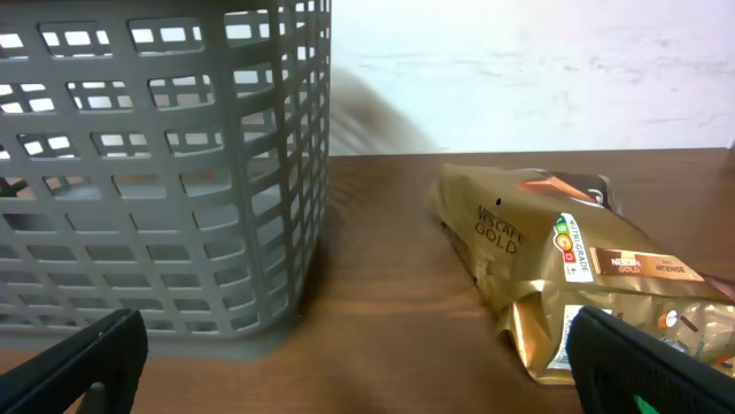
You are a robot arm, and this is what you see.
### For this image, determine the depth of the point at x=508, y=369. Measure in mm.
275 mm

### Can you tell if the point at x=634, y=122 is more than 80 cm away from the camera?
No

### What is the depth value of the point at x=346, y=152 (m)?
0.634 m

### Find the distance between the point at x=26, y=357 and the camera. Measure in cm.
29.7 cm

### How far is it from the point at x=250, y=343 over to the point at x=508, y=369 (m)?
0.194 m

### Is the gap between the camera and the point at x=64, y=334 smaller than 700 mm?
Yes

